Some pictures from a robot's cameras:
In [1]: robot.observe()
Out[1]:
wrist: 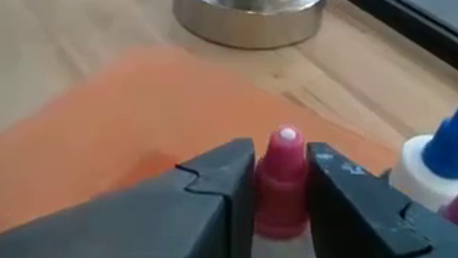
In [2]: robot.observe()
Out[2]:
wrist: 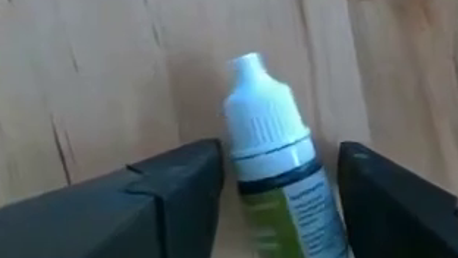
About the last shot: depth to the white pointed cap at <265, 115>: 3.4 in
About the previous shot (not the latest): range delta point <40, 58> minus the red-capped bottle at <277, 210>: 9.0 in
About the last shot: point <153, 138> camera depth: 4.0 in
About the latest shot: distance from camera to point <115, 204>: 2.5 in
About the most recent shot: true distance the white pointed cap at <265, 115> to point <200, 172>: 0.6 in
